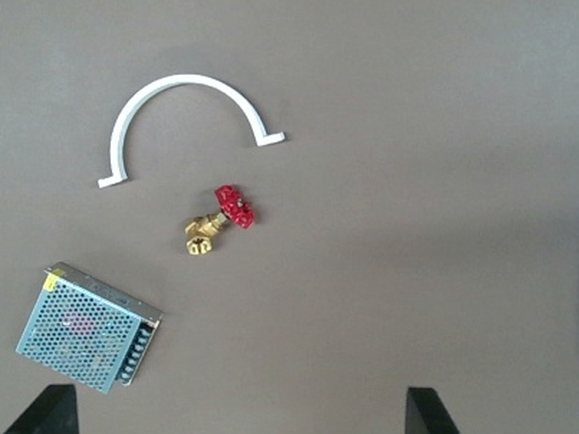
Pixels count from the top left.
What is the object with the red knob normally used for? Controlling the flow of fluid.
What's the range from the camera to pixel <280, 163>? 59.5 centimetres
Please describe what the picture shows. The picture shows a white curved piece, a brass valve with a red handle and a perforated metal power supply lying on a plain grey surface, with two dark gripper fingers at the bottom edge.
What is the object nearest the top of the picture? It is a white, semicircular arch-shaped piece with a short flat foot at each end.
